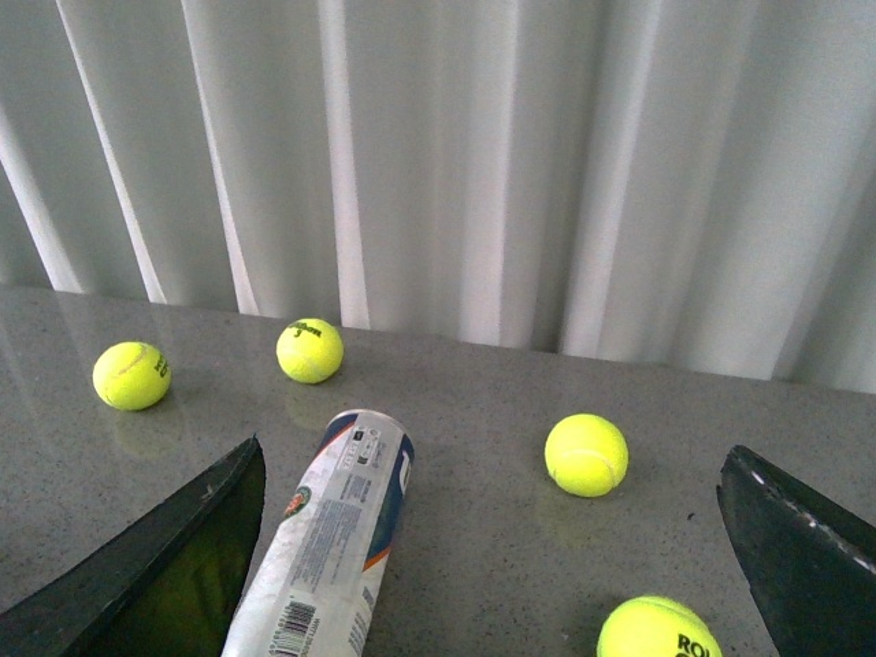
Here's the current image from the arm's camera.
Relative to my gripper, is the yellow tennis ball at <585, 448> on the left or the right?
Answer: Right.
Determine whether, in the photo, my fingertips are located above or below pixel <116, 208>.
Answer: Below.
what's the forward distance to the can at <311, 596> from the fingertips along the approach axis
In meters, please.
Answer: 0.110 meters.
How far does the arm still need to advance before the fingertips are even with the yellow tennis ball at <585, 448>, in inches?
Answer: 10.1 inches.
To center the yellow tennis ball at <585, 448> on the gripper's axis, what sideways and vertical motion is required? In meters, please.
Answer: 0.108 meters right / 0.226 meters down.
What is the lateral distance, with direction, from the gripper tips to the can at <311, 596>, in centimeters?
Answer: 7.8 centimeters left.
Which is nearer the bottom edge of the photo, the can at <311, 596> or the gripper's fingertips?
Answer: The can at <311, 596>.
